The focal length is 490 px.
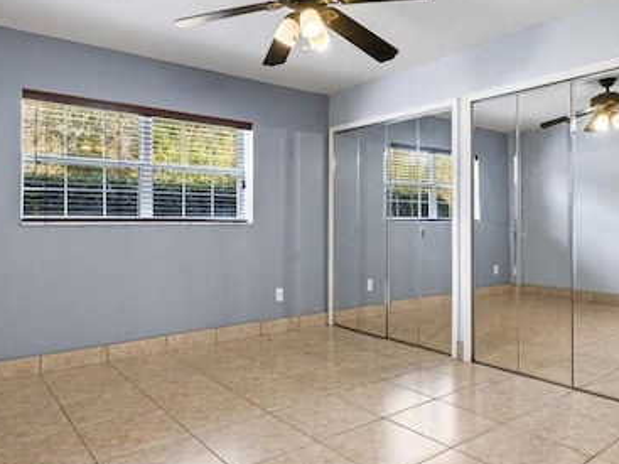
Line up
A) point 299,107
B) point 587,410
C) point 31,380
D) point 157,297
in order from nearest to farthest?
1. point 587,410
2. point 31,380
3. point 157,297
4. point 299,107

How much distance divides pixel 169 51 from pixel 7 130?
1.36 meters

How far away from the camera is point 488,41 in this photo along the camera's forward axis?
12.4 ft

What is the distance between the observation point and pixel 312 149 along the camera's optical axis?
5261 millimetres

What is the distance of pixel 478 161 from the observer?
12.9 feet

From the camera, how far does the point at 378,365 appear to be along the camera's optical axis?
3.88 meters

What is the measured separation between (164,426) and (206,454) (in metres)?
0.47

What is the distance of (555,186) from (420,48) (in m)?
1.54

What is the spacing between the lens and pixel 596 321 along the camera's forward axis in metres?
3.23

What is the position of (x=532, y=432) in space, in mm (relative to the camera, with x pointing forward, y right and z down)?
(2585, 1203, 1080)

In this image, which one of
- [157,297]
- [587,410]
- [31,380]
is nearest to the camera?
[587,410]

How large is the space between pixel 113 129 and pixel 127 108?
0.21 metres

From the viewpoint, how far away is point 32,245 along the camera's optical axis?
12.3 ft

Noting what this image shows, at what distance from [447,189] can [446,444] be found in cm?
229

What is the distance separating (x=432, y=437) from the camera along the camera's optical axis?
99.9 inches

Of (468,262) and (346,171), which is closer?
(468,262)

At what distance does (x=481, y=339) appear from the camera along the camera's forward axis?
395 cm

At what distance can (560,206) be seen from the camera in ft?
11.3

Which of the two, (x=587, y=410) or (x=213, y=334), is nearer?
(x=587, y=410)

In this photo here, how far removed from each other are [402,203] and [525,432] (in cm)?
256

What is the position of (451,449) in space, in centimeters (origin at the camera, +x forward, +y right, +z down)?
(240, 71, 108)

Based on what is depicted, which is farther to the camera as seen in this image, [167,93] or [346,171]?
[346,171]

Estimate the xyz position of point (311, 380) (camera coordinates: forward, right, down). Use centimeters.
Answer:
(350, 2, 106)
